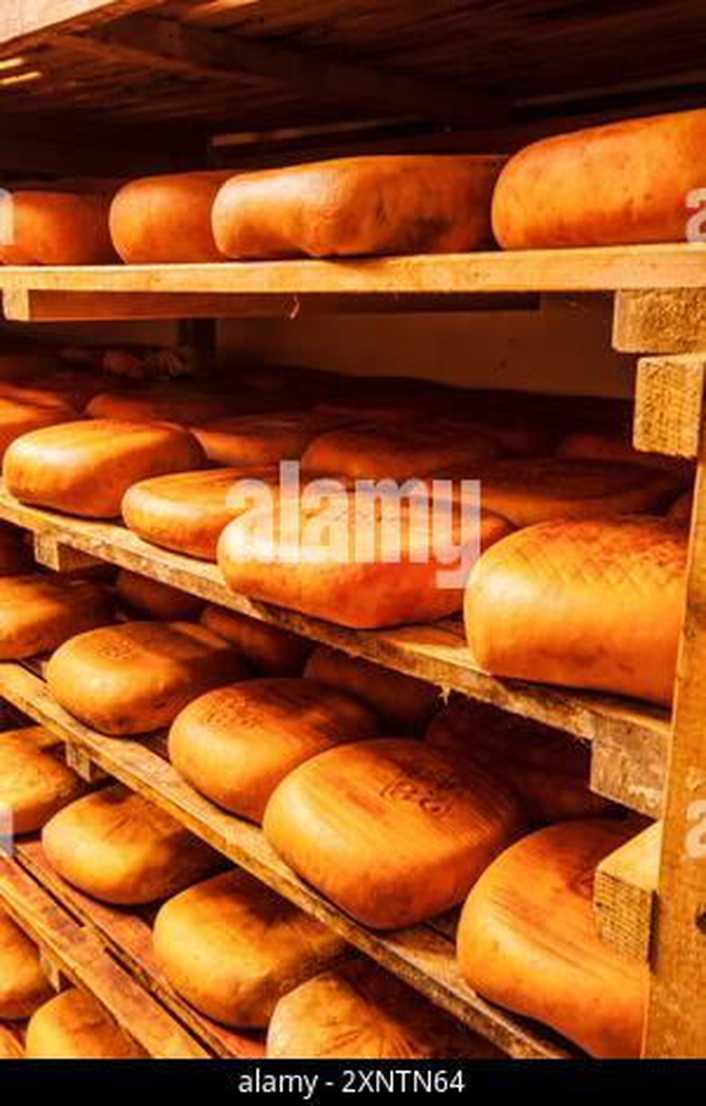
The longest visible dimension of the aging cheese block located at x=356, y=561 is 0.34 metres.
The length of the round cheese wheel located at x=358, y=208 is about 0.32 metres.
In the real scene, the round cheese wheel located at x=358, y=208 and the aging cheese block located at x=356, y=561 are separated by 0.40 metres, point to point.
